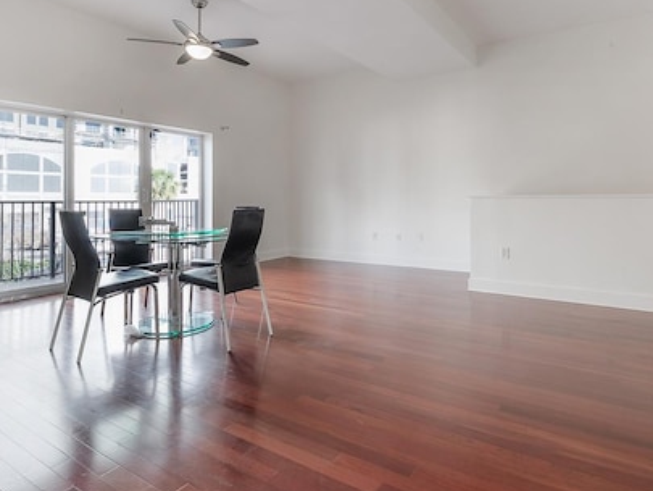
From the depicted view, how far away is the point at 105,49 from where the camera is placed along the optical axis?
15.8 feet

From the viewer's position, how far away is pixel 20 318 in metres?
3.81

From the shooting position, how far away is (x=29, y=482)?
5.31 ft

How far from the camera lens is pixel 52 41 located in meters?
4.41

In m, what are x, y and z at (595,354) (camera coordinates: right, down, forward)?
(1.81, 0.72, 2.72)

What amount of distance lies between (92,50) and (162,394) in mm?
4249

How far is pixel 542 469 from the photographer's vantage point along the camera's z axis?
159 cm

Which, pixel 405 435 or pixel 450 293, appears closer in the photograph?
pixel 405 435

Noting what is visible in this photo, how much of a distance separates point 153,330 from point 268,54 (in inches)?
168

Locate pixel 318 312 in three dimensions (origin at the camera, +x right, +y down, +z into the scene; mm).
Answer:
(-60, 602, 3857)

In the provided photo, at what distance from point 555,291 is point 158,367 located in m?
3.78

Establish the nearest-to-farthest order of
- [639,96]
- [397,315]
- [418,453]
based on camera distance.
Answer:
[418,453], [397,315], [639,96]

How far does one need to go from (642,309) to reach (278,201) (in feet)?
17.9

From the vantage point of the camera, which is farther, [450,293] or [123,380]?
[450,293]

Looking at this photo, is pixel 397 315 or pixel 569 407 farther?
pixel 397 315

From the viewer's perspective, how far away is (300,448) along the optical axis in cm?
178

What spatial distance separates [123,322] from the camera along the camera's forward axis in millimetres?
3655

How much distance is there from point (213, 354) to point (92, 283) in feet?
3.00

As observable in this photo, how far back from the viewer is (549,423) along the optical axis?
191cm

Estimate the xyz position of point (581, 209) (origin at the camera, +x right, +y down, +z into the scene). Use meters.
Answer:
(2.61, -0.38, 4.06)

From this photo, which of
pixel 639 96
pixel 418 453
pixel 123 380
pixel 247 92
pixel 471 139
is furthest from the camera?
pixel 247 92

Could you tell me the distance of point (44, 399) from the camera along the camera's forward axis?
226 cm

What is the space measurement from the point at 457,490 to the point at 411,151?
5291mm
